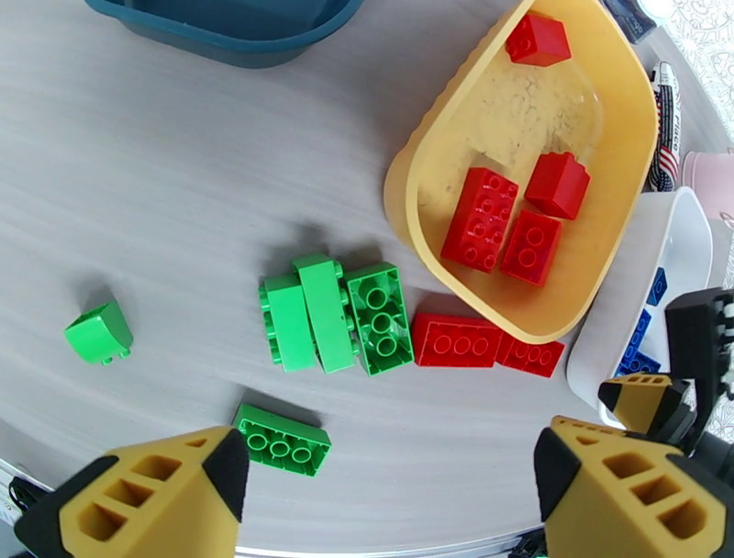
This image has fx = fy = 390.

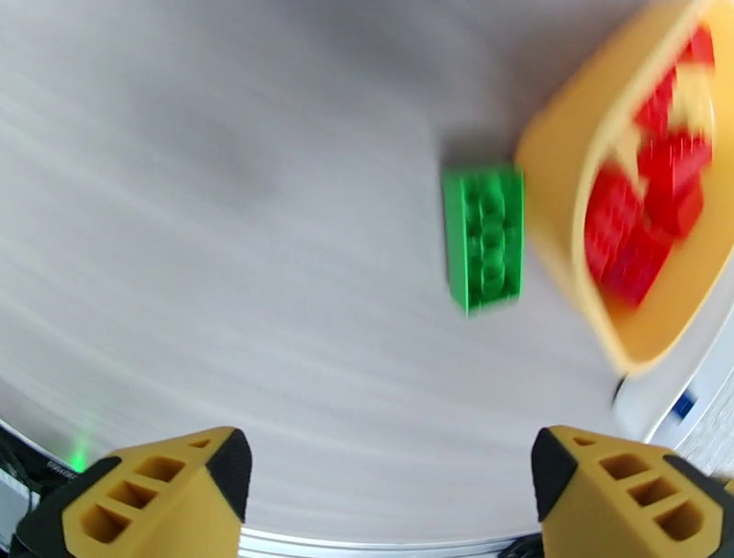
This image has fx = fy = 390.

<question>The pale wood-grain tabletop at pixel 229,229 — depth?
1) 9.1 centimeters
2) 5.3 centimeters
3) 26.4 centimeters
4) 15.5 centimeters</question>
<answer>4) 15.5 centimeters</answer>
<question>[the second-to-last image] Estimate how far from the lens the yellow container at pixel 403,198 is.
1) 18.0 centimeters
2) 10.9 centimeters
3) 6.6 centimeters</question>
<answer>1) 18.0 centimeters</answer>
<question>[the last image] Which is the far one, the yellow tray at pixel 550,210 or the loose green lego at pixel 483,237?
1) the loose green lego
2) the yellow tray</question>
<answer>1) the loose green lego</answer>
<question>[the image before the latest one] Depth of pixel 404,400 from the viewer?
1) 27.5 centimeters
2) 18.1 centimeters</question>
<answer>1) 27.5 centimeters</answer>
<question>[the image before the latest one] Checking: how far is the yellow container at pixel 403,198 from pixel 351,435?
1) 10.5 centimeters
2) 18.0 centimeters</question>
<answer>2) 18.0 centimeters</answer>
